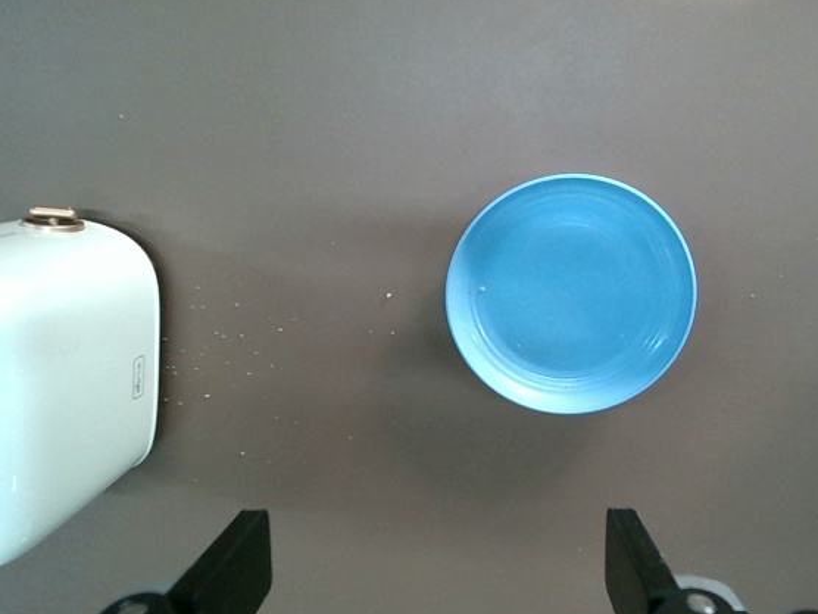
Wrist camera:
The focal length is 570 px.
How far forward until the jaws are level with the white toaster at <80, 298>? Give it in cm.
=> 23.4 cm
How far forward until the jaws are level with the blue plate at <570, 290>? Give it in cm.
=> 31.4 cm
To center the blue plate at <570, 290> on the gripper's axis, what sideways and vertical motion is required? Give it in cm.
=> right by 8.8 cm, up by 4.7 cm
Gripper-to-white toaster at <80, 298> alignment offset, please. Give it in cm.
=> left by 26.6 cm, up by 4.7 cm
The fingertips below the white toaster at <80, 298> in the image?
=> yes
